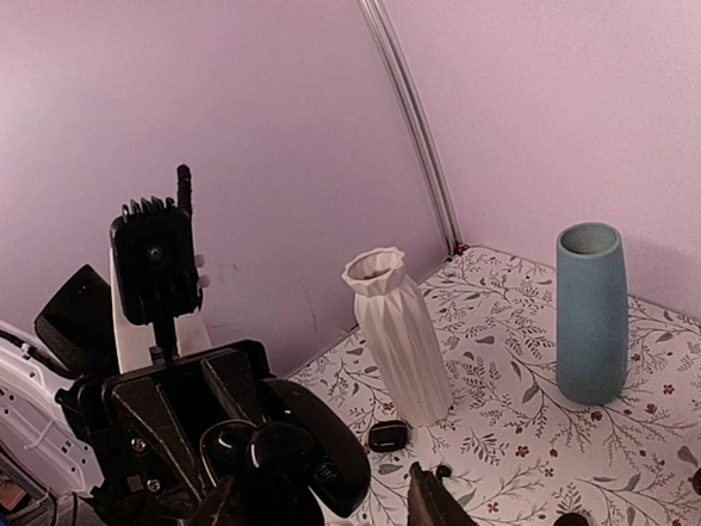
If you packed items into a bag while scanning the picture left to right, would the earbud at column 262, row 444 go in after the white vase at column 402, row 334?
no

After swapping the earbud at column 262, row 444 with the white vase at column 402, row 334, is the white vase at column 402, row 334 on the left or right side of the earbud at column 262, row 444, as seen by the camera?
left

